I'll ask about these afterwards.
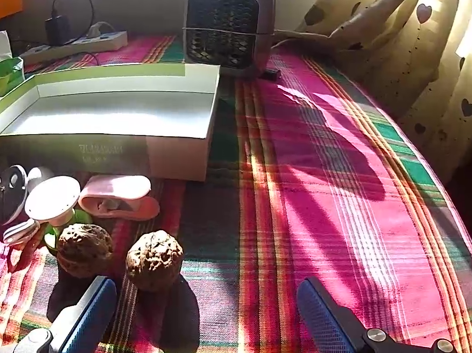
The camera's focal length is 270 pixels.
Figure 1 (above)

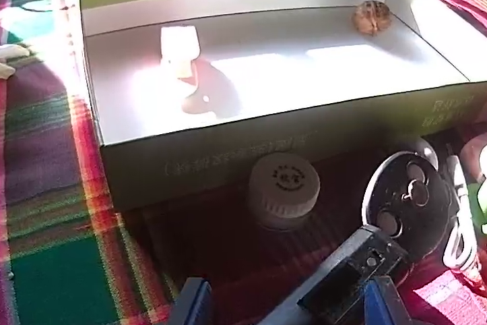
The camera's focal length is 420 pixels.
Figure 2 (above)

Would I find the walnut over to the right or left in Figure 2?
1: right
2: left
1
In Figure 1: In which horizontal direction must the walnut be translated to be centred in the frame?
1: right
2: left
1
